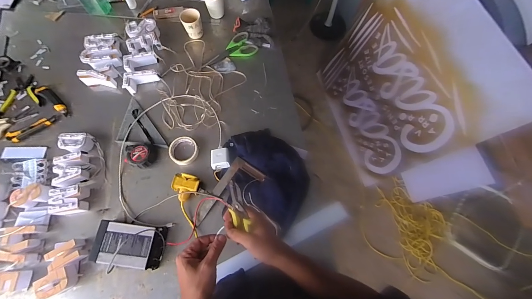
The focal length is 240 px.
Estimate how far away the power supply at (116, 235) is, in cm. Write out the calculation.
Opposite edges: (94, 240), (163, 250)
Actual size parallel to the image plane: about 19.9 cm
Size in pixels = sqrt((163 - 94)^2 + (250 - 240)^2) = 70 px
Distance from the camera = focal length * actual size / size in pixels = 240 * 19.9 / 70 = 68.2 cm
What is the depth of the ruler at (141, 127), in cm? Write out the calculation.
Opposite edges: (115, 140), (165, 140)
Actual size parallel to the image plane: about 16.7 cm
Size in pixels = 165 - 115 = 50 px
Distance from the camera = focal length * actual size / size in pixels = 240 * 16.7 / 50 = 80.2 cm
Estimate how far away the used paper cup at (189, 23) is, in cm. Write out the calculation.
Opposite edges: (188, 8), (193, 39)
Actual size parallel to the image plane: about 12.2 cm
Size in pixels = sqrt((193 - 188)^2 + (39 - 8)^2) = 31 px
Distance from the camera = focal length * actual size / size in pixels = 240 * 12.2 / 31 = 94.5 cm
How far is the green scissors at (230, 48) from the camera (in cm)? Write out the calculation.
Opposite edges: (203, 64), (256, 50)
Actual size parallel to the image plane: about 21.4 cm
Size in pixels = sqrt((256 - 203)^2 + (64 - 50)^2) = 55 px
Distance from the camera = focal length * actual size / size in pixels = 240 * 21.4 / 55 = 93.4 cm
